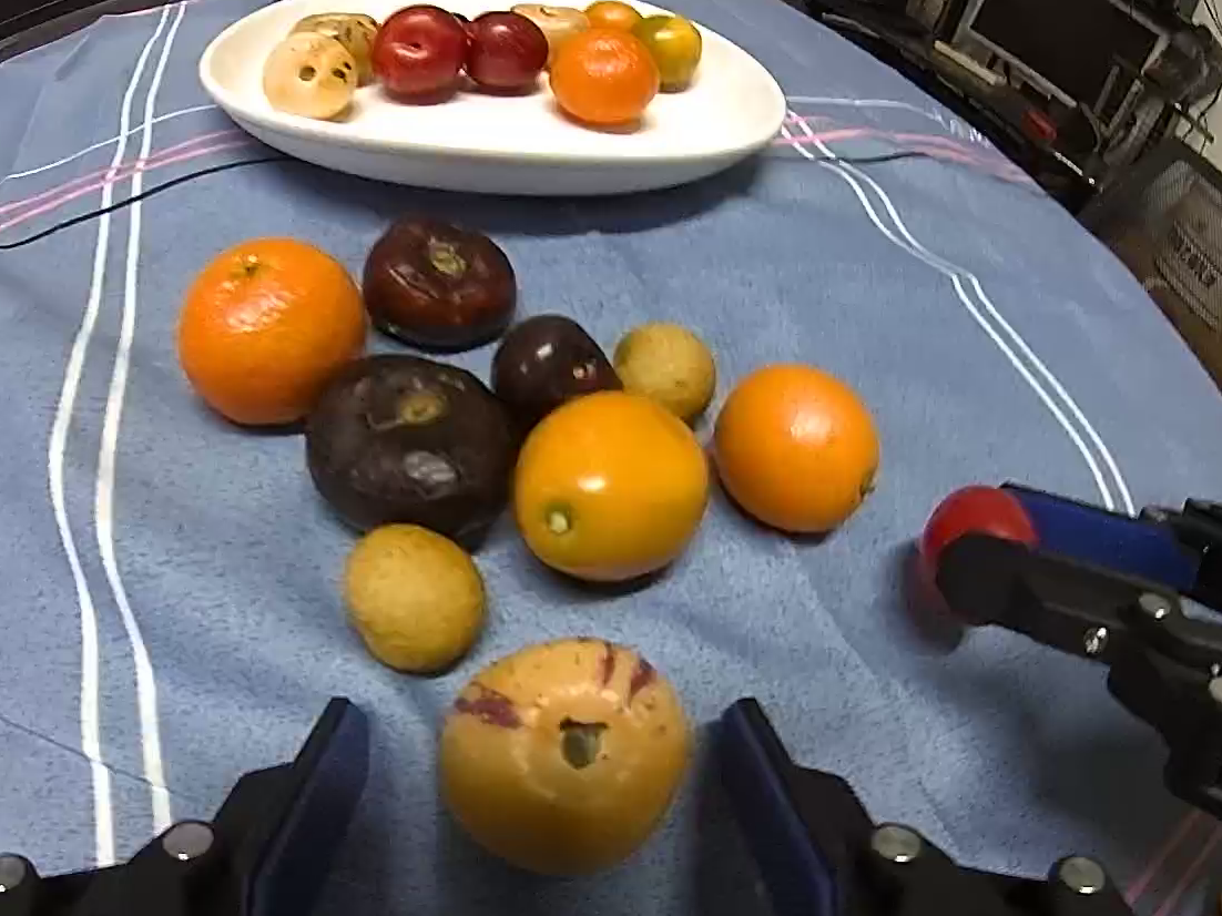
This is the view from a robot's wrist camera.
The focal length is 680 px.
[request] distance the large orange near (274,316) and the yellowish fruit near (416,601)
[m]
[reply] Approx. 0.071 meters.
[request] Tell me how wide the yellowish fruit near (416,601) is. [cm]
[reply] Approx. 2.5 centimeters.
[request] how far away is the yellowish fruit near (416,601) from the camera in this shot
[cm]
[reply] Approx. 11.7 centimeters.
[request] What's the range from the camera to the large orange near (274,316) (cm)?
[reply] Approx. 13.4 centimeters.
